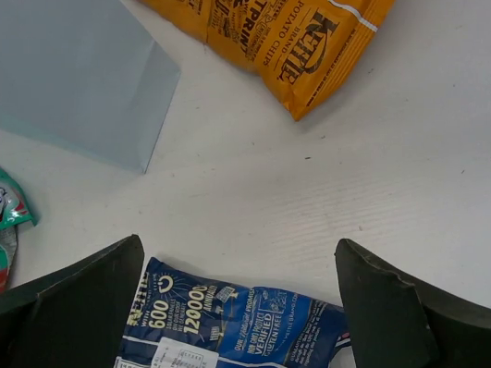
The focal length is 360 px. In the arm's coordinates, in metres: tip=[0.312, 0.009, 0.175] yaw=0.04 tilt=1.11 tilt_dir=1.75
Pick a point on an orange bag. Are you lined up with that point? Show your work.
Orange bag: pixel (300, 32)
Where the gripper would land if lowered vertically: (299, 264)
Gap right in the image ~ 0.014 m
Gap up in the image ~ 0.169 m
Image right, in the arm's axes = (cos(yaw), sin(yaw)) = (cos(0.04), sin(0.04)) = (0.999, 0.040)
Image up, in the arm's axes = (-sin(yaw), cos(yaw)) = (-0.040, 0.999)
Move = gap right * image right + gap up * image up = 0.014 * (0.999, 0.040) + 0.169 * (-0.040, 0.999) = (0.007, 0.169) m
Goal = tip + move = (0.312, 0.009) + (0.007, 0.169) = (0.319, 0.178) m
Distance to move = sqrt(0.007**2 + 0.169**2) = 0.169 m
Lined up (within 0.02 m)? 0.169 >= 0.02, so no
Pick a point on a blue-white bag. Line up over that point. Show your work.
Blue-white bag: pixel (214, 351)
Where the gripper would land if lowered vertically: (299, 264)
Gap right in the image ~ -0.061 m
Gap up in the image ~ -0.066 m
Image right, in the arm's axes = (cos(yaw), sin(yaw)) = (cos(0.04), sin(0.04)) = (0.999, 0.040)
Image up, in the arm's axes = (-sin(yaw), cos(yaw)) = (-0.040, 0.999)
Move = gap right * image right + gap up * image up = -0.061 * (0.999, 0.040) + (-0.066) * (-0.040, 0.999) = (-0.058, -0.068) m
Goal = tip + move = (0.312, 0.009) + (-0.058, -0.068) = (0.254, -0.059) m
Distance to move = sqrt((-0.058)**2 + (-0.068)**2) = 0.089 m
Lined up to begin with (within 0.02 m)? 0.089 >= 0.02, so no
